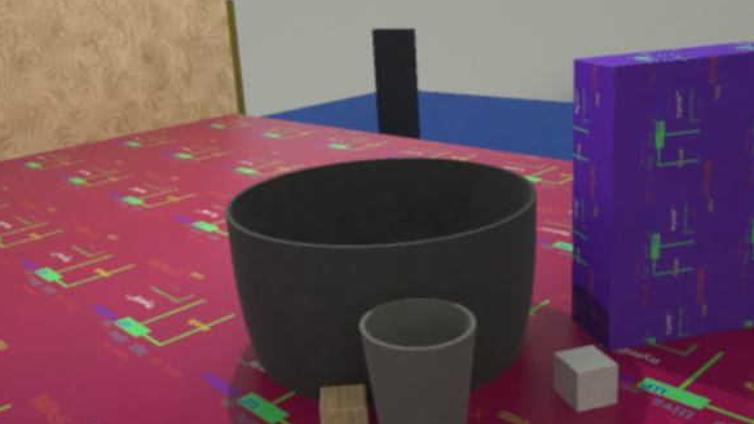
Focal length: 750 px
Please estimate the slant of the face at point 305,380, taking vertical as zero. roughly 11°
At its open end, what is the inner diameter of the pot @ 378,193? roughly 0.24 m
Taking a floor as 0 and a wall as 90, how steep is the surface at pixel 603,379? roughly 90°
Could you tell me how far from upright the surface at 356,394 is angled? roughly 89°
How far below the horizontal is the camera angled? roughly 17°
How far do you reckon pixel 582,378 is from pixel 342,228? roughly 0.29 m
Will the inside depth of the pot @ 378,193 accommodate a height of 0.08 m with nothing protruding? yes
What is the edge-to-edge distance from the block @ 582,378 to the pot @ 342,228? roughly 0.04 m
